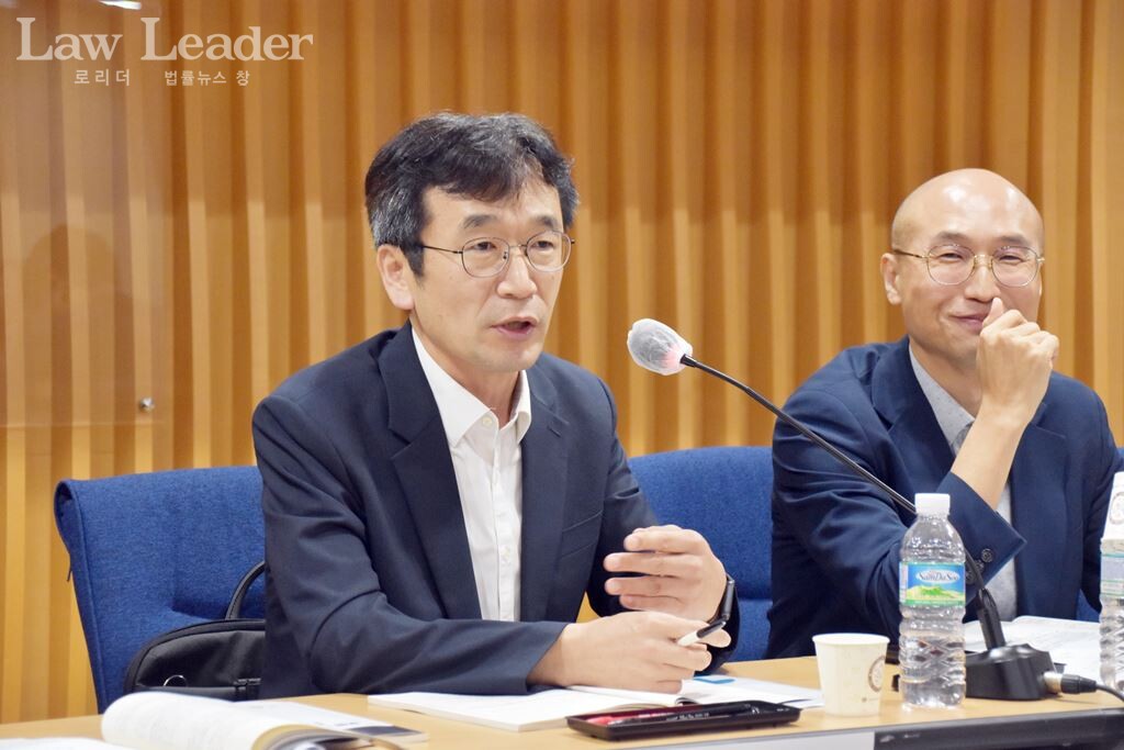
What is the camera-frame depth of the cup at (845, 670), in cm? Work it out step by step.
Edge pixels: (850, 633), (850, 716)
Actual size across the view ≈ 7.9 cm
Size in pixels = 716 - 633 = 83 px
Focal length ≈ 3190 px
Depth = focal length · actual size / size in pixels = 3190 · 7.9 / 83 = 303.6 cm
